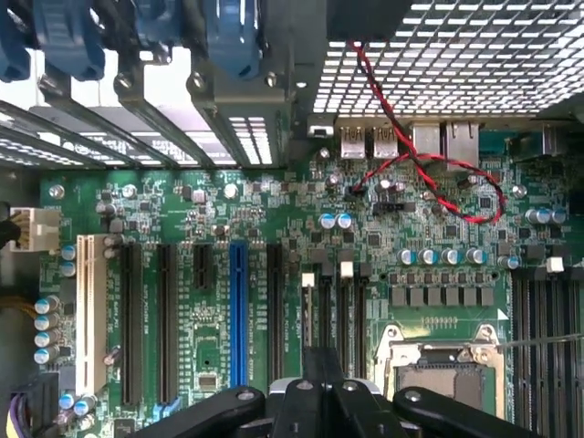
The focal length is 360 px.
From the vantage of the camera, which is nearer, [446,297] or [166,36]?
[166,36]

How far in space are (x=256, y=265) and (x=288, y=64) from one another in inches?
5.13

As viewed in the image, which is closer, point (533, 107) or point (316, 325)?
point (533, 107)

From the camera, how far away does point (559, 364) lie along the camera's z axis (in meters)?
0.208

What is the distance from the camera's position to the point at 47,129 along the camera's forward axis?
0.128 meters

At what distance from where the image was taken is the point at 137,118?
121 millimetres

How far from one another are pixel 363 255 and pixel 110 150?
14.3 centimetres

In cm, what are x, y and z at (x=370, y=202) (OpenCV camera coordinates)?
(4.6, -1.2, 21.0)

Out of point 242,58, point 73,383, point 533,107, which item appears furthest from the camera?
point 73,383

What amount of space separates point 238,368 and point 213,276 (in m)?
0.053

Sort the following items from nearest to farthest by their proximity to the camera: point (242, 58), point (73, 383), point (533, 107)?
1. point (242, 58)
2. point (533, 107)
3. point (73, 383)

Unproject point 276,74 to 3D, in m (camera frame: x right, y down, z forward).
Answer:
(-0.004, -0.041, 0.099)

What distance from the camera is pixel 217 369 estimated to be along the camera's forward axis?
8.14 inches

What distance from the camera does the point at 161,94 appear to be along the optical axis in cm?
10.4

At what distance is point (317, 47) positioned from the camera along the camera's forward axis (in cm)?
11.0

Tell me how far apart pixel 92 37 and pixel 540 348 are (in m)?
0.258

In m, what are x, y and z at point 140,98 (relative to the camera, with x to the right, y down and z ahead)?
(-0.043, -0.036, 0.102)

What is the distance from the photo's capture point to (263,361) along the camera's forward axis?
20.7cm

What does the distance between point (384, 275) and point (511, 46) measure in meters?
0.131

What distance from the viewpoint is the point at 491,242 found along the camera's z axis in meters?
0.211

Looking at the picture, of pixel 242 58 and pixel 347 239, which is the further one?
pixel 347 239

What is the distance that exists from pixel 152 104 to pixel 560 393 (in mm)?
261

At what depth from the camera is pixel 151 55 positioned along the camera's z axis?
0.098m
